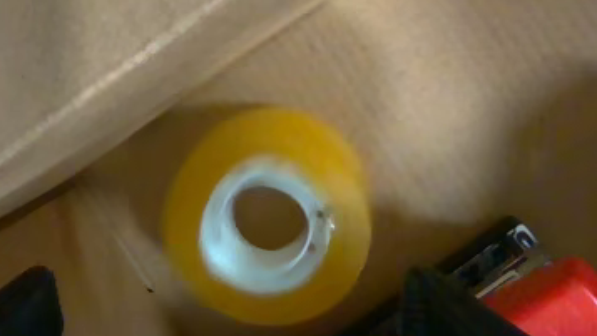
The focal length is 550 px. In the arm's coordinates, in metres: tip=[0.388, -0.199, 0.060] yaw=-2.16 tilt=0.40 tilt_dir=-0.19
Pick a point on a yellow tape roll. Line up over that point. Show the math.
Yellow tape roll: pixel (271, 149)
Going straight down, the gripper lands at: (269, 195)
Gap right in the picture ≈ 0.001 m
Gap up in the picture ≈ 0.014 m
Picture right, in the arm's axes = (cos(yaw), sin(yaw)) = (cos(-2.16), sin(-2.16)) = (-0.556, -0.831)
Picture up, in the arm's axes = (-sin(yaw), cos(yaw)) = (0.831, -0.556)
Move = gap right · picture right + gap up · picture up = 0.001 · (-0.556, -0.831) + 0.014 · (0.831, -0.556) = (0.011, -0.009) m
New position = tip + move = (0.388, -0.199) + (0.011, -0.009) = (0.399, -0.208) m
Length of the move = √(0.011² + (-0.009)²) = 0.014 m
Lined up to begin with (within 0.02 m)? 0.014 < 0.02, so yes
